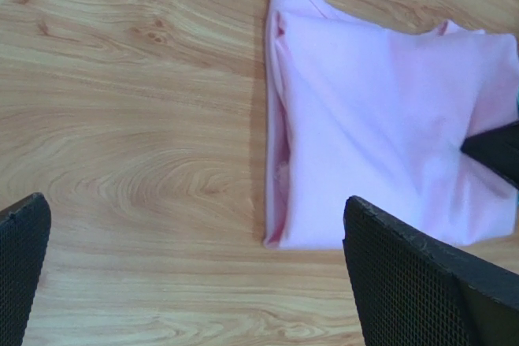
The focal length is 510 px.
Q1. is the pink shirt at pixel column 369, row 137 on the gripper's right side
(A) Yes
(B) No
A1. A

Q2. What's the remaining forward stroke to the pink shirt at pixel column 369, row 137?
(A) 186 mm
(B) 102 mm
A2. A

